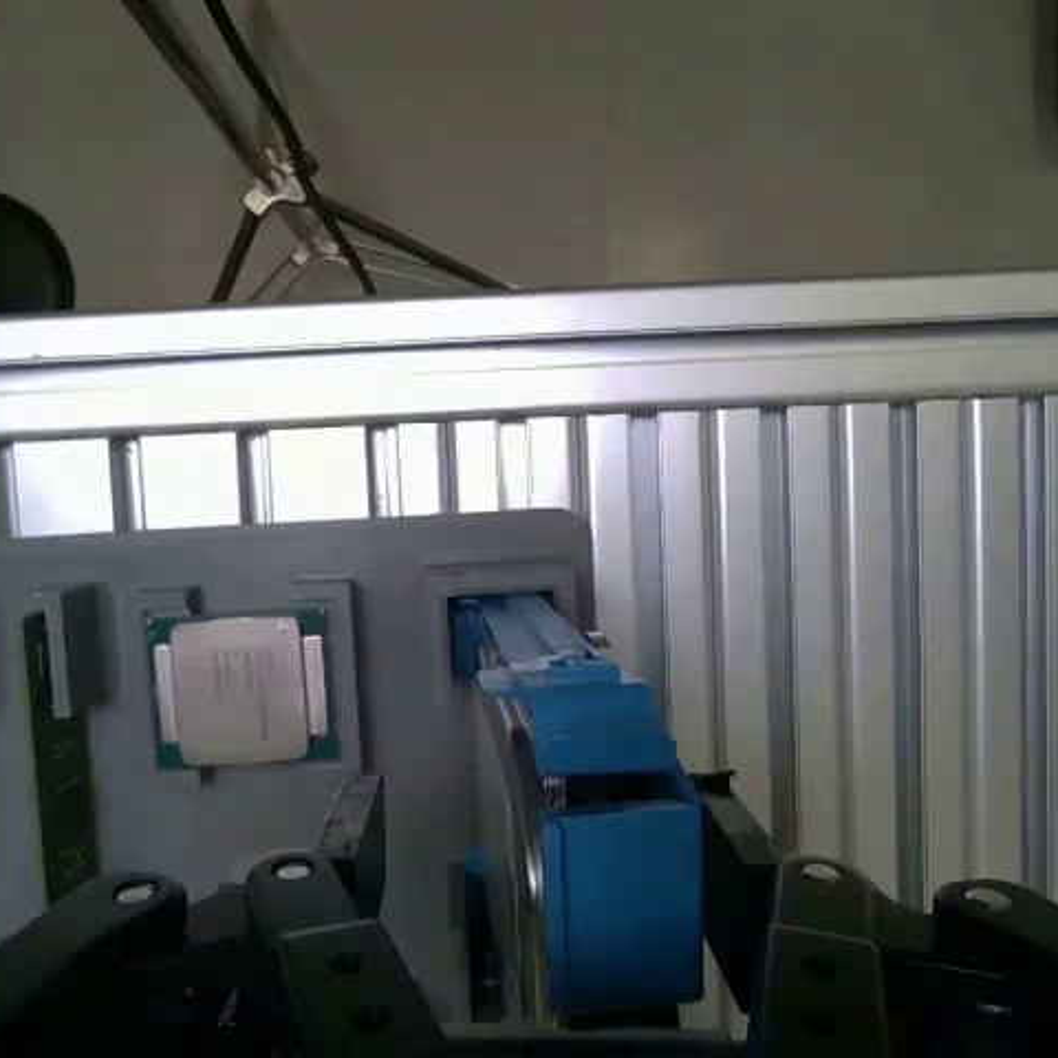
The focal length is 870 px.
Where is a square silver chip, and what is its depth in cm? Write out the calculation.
Location: (239, 691)
Endpoints: (231, 619), (244, 764)
Size in pixels = √((244 − 231)² + (764 − 619)²) = 146 px
True size ≈ 4.2 cm
Depth = focal length × true size / size in pixels = 870 × 4.2 / 146 = 25.0 cm
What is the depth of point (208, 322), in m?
0.26
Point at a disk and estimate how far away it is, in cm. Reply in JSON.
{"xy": [585, 849], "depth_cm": 10.8}
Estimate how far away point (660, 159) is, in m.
1.07
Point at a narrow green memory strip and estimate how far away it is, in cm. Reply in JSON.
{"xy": [51, 750], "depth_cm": 24.1}
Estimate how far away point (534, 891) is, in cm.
11.2
